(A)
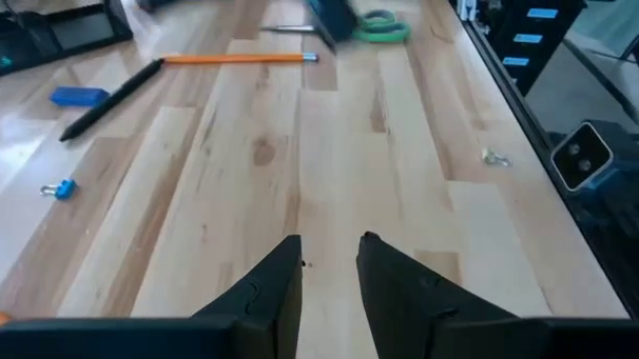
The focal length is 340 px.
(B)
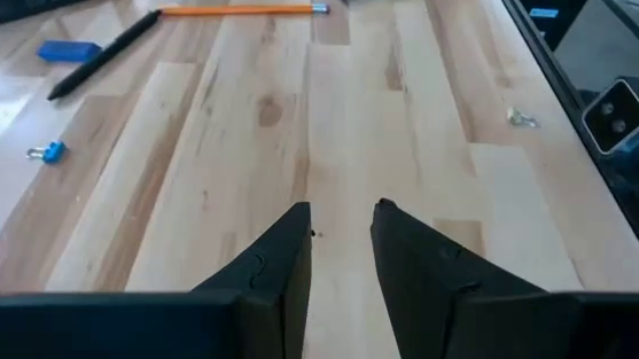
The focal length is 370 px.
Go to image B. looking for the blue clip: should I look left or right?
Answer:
left
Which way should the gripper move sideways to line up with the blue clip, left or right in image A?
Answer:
left
